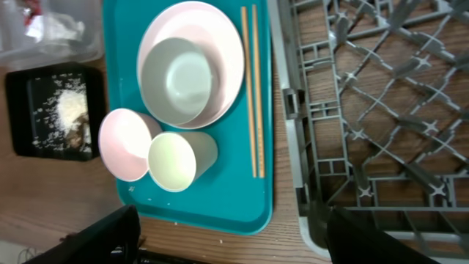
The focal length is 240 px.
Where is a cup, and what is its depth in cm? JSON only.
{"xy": [183, 152], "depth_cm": 32.3}
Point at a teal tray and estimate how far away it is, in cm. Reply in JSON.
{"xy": [225, 204], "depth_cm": 37.6}
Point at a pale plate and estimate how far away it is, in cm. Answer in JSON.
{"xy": [193, 21], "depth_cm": 35.1}
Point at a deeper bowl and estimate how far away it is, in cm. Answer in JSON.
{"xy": [178, 81], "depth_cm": 37.7}
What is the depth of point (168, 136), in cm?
30.4
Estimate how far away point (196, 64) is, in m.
0.359
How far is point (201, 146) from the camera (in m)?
0.322
